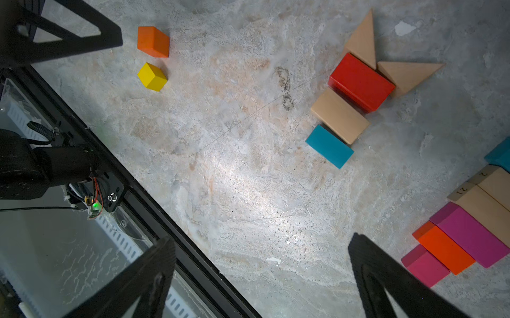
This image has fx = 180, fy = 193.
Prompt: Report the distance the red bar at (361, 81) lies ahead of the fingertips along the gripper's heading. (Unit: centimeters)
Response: 14.6 cm or so.

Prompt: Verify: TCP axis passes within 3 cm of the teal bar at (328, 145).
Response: No

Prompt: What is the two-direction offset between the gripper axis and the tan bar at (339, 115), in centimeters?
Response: It's 8.6 cm to the right and 3.7 cm up in the gripper's frame.

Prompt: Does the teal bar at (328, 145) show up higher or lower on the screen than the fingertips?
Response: The teal bar at (328, 145) is higher in the image.

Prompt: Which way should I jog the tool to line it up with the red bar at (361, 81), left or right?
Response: Pretty sure it's right.

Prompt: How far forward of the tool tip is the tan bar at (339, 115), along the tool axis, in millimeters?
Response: 135 mm from the fingertips.

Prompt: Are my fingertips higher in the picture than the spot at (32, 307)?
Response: Yes.

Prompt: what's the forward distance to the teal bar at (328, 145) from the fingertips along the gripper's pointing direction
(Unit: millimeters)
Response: 131 mm more.

